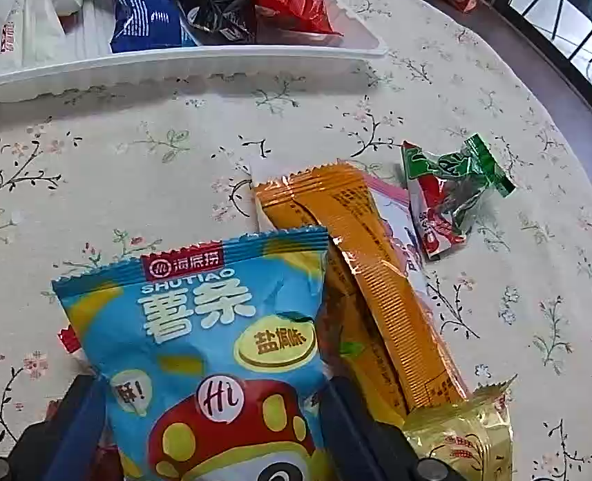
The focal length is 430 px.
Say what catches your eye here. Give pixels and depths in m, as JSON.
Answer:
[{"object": "white tray", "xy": [153, 72], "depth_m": 0.240}, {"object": "orange packet", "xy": [369, 283], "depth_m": 0.141}, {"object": "blue panda chip bag", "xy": [210, 379], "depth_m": 0.110}, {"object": "green-red candy bag", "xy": [447, 193], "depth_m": 0.238}]

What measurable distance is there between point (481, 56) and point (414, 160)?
0.934 feet

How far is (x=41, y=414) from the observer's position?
132 mm

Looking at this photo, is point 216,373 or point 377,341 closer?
point 216,373

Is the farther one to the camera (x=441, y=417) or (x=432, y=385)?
(x=432, y=385)

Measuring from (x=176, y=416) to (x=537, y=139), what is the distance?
398 mm

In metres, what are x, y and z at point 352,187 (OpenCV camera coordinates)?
(0.022, -0.020, 0.163)

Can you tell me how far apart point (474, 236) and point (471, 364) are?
8.8cm

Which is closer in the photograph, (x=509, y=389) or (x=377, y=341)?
(x=377, y=341)

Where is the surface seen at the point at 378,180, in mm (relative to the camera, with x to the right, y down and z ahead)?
(50, -35, 249)

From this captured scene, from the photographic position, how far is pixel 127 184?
0.671ft

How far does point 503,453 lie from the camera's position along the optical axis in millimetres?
106

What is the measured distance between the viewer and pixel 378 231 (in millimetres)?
154

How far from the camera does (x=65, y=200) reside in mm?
192

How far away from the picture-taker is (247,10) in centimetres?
27.3

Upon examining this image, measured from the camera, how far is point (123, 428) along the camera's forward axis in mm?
104

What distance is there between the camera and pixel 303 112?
277mm

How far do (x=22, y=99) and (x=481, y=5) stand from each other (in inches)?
113.33
